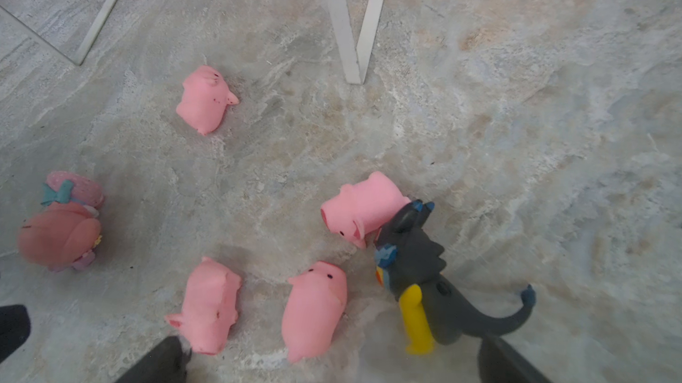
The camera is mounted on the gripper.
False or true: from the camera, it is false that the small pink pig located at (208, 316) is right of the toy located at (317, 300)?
true

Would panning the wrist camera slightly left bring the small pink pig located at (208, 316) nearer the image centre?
yes

